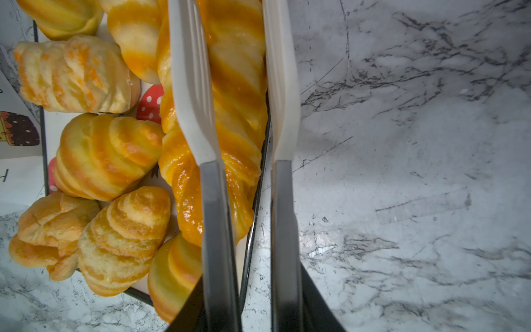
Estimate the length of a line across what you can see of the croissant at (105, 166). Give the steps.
True size ≈ 7.4 cm
Edges: (100, 200), (113, 116)
Size in the image = sqrt((113 - 100)^2 + (200 - 116)^2) = 85 px
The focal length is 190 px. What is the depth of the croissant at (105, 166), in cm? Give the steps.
Distance from the camera = focal length * true size / size in the image = 190 * 7.4 / 85 = 16.5 cm
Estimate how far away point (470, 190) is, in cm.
12.7
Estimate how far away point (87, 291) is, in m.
0.259
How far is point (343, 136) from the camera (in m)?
0.144
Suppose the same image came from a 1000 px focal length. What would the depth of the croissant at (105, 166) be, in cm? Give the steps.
Distance from the camera = focal length * true size / size in the image = 1000 * 7.4 / 85 = 87.1 cm
